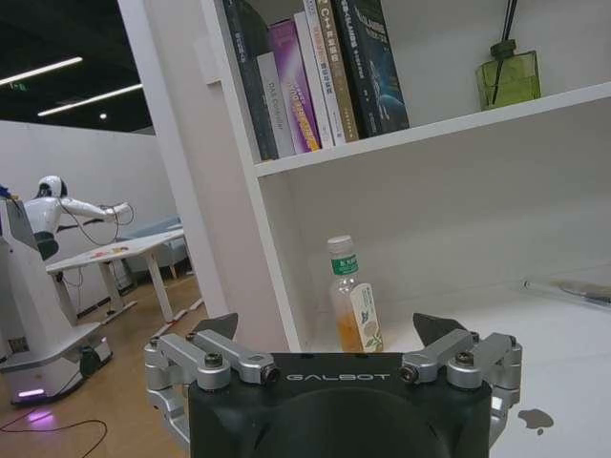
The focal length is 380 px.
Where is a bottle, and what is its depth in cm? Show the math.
Location: (359, 333)
Endpoints: (332, 299), (372, 291)
Span in the image = sqrt((372 - 332)**2 + (299 - 291)**2) = 41 px
True span ~ 6.4 cm
Distance = focal length * true span / span in the image = 380 * 6.4 / 41 = 59.3 cm
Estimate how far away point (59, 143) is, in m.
4.18
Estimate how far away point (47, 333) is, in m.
2.31
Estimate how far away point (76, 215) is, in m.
2.62
